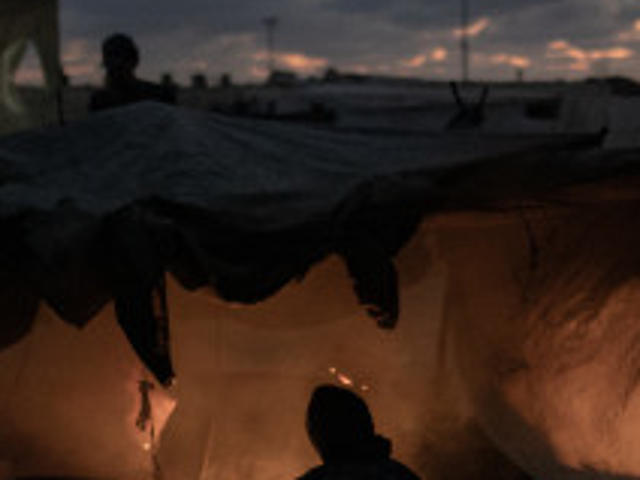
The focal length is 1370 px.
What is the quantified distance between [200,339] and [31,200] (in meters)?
1.74

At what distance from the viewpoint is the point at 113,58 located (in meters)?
7.58

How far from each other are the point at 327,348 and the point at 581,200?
1.78 meters

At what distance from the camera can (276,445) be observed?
673cm

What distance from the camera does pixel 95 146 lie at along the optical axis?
618cm

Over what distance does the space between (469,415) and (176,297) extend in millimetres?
1746

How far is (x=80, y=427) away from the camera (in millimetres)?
7203

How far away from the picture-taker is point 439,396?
292 inches

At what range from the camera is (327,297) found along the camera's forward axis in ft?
22.9

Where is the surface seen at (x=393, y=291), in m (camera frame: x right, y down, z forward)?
(0.29, 0.20, 5.38)

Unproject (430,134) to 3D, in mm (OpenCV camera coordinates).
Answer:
(565, -536, 6977)

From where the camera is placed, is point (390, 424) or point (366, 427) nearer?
point (366, 427)

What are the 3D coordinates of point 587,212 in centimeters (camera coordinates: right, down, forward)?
(137, -14, 693)

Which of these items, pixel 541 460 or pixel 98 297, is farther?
pixel 541 460

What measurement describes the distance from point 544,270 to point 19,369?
9.40 ft

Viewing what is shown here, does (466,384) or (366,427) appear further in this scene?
(466,384)

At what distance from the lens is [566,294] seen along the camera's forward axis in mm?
7134

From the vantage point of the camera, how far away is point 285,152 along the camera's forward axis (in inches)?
250

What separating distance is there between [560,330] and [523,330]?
0.74 ft

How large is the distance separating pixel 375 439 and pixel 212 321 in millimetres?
2192

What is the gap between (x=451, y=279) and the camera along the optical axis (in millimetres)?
7500
